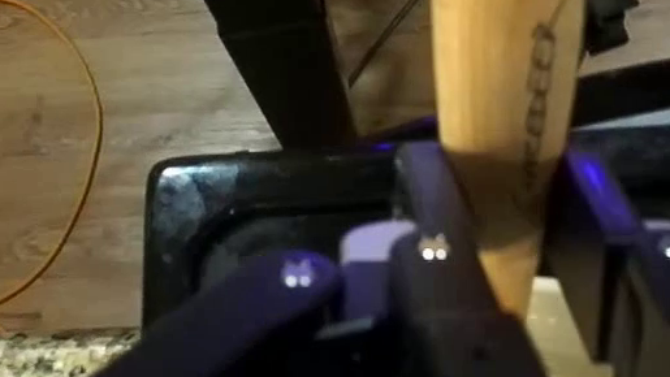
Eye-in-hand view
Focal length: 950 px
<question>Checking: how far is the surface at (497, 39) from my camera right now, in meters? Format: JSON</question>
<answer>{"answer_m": 0.15}</answer>
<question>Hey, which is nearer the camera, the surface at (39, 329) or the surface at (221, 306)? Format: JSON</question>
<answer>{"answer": "surface at (221, 306)"}</answer>
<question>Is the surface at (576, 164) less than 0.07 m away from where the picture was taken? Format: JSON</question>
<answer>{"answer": false}</answer>
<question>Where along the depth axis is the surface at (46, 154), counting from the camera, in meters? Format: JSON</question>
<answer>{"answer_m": 1.39}</answer>
